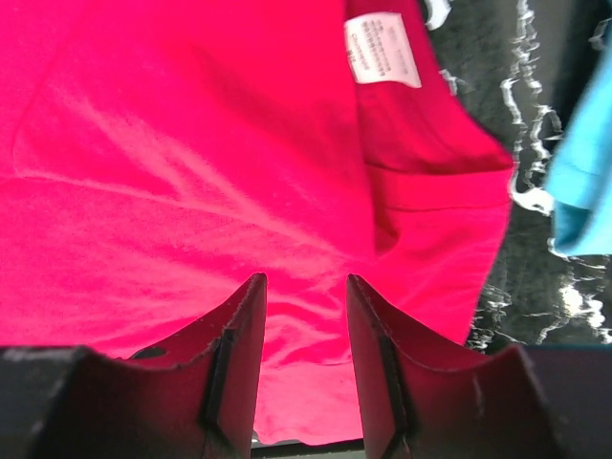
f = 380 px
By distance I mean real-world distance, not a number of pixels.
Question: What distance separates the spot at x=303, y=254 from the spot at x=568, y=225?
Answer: 14.0 cm

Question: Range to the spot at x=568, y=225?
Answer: 18.7 cm

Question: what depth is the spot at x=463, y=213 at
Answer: 18.6 cm

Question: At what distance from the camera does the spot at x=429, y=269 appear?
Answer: 20.5 cm

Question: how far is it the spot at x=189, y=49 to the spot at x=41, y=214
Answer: 14.8 cm

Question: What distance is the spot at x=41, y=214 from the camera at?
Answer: 22.3 cm

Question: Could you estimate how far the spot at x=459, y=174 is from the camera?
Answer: 17.5 cm

